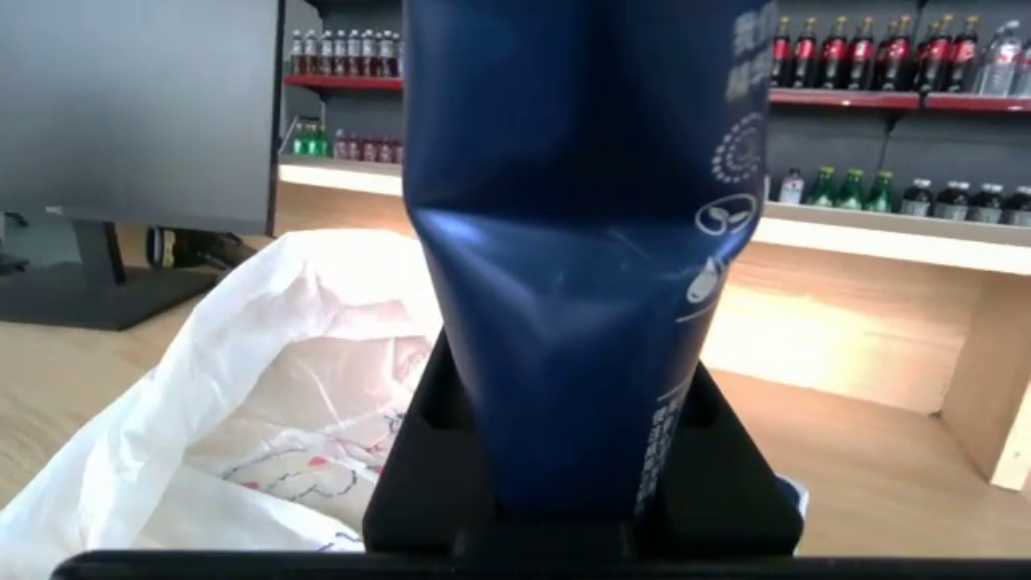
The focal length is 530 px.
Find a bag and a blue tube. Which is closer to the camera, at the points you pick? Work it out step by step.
Bag: pixel (227, 459), depth ≈ 36.4 cm
Blue tube: pixel (585, 102), depth ≈ 4.5 cm
Depths: 4.5 < 36.4
Closer to the camera: blue tube
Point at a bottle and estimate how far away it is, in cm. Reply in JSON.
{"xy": [964, 42], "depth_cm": 143.7}
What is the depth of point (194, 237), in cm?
78.7
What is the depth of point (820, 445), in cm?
43.9
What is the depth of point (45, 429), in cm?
39.6
